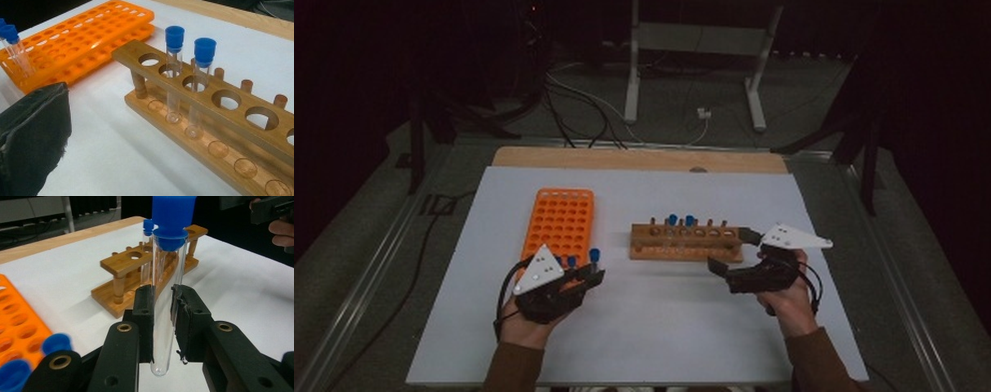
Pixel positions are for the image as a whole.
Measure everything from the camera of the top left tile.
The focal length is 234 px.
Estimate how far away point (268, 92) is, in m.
0.298
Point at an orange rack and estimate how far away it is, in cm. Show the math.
Location: (76, 39)
Edge pixels: (10, 78), (154, 14)
Size in the image = √((154 - 10)² + (78 - 14)²) = 158 px
Physical size ≈ 23.8 cm
Distance from the camera = focal length · physical size / size in the image = 234 · 23.8 / 158 = 35.2 cm
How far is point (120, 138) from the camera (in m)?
0.272
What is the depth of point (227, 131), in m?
0.243
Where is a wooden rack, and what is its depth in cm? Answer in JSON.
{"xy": [210, 111], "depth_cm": 17.9}
